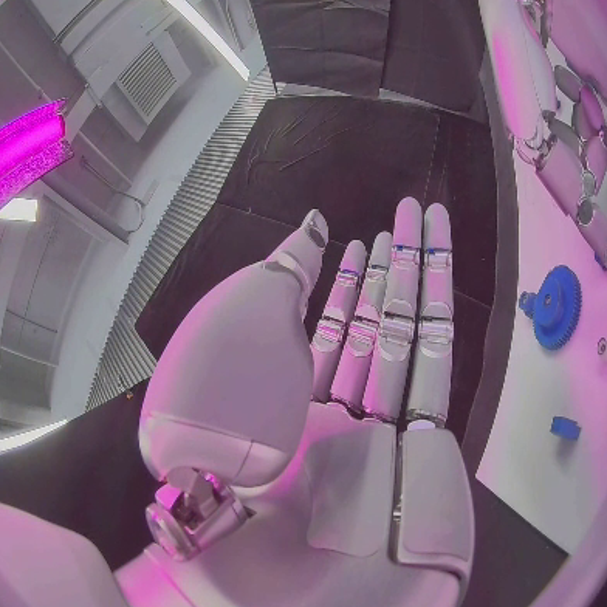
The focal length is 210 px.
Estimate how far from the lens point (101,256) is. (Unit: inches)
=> 51.0
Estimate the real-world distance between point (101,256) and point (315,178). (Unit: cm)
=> 190.0
